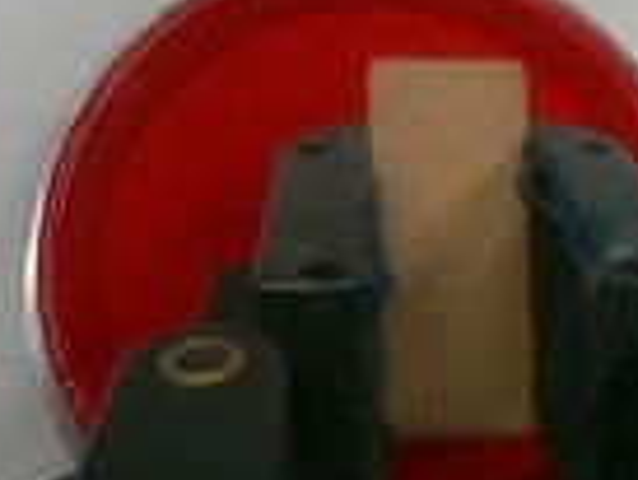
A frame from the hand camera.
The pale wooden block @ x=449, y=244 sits 0.101 meters from the camera.
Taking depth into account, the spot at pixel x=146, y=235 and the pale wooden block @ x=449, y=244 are 0.038 meters apart.
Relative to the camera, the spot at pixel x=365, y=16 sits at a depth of 0.126 meters.
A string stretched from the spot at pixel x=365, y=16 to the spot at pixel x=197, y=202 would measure 0.031 meters.
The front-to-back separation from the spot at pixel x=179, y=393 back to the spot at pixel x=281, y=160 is 0.029 meters.
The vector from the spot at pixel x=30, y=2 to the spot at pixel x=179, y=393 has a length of 0.088 meters.
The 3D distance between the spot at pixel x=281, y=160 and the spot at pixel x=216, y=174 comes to 0.022 meters.
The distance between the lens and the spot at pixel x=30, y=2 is 0.143 meters.
